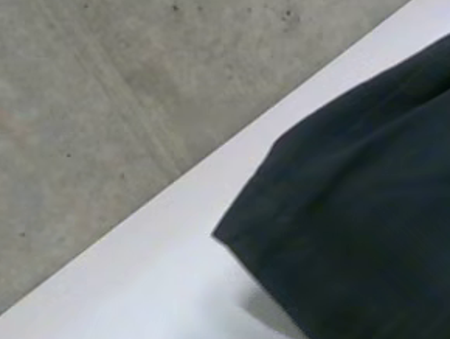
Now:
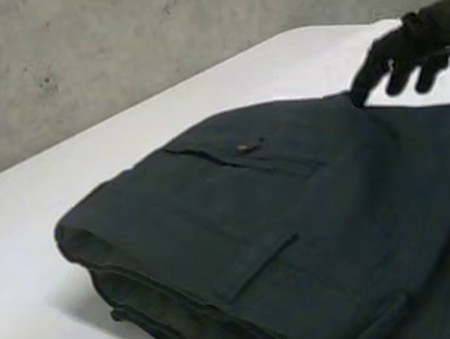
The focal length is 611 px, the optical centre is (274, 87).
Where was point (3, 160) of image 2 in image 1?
[265, 100]
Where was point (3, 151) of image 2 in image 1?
[263, 91]
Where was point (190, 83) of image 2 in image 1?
out of view
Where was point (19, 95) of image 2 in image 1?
[265, 32]
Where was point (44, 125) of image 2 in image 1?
[295, 58]
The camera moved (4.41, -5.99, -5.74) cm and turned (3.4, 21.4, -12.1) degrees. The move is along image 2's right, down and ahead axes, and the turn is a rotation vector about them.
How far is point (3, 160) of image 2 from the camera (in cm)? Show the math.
In image 1: (265, 100)
Lens distortion: small
Without the rotation = (265, 100) rotated by (-3.4, -21.4, 12.1) degrees = (19, 111)
Shift in y = 111 − 160 = -49 px
Pixels from centre = 111 − 87 = 24 px
Depth = (focal length × move down − pixels from centre × move ahead) / shift = (611 × (-5.99) − 24 × (-5.74)) / (-49) = (-3659.89 − (-137.76)) / (-49) = -3522.13 / (-49) = 71.9 cm
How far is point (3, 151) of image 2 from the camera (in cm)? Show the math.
In image 1: (263, 91)
Lens distortion: small
Without the rotation = (263, 91) rotated by (-3.4, -21.4, 12.1) degrees = (19, 101)
Shift in y = 101 − 151 = -50 px
Pixels from centre = 101 − 87 = 14 px
Depth = (focal length × move down − pixels from centre × move ahead) / shift = (611 × (-5.99) − 14 × (-5.74)) / (-50) = (-3659.89 − (-80.36)) / (-50) = -3579.53 / (-50) = 71.6 cm
